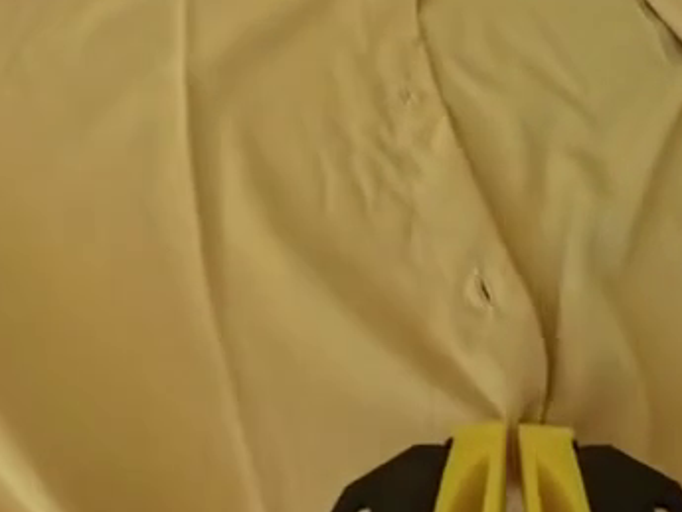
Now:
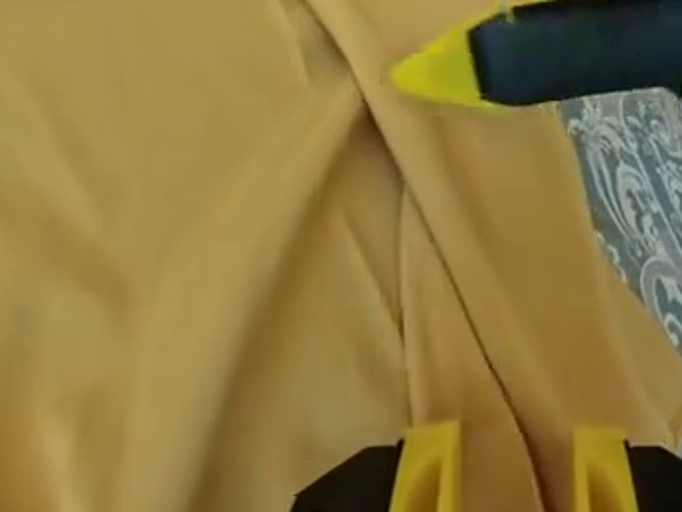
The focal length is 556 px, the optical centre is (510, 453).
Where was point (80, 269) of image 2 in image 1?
[578, 101]
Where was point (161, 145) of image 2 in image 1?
[608, 65]
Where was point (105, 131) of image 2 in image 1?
[581, 51]
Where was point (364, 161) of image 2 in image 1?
out of view
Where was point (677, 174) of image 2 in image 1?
out of view
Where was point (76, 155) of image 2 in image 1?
[570, 56]
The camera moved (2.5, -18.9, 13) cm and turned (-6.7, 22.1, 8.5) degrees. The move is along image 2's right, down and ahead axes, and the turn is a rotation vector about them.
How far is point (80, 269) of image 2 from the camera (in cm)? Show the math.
In image 1: (578, 101)
Lens distortion: too large to triangulate
Depth by eye ~ 13.0 cm
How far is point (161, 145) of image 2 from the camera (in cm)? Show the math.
In image 1: (608, 65)
Lens distortion: too large to triangulate
Depth by eye ~ 14.9 cm
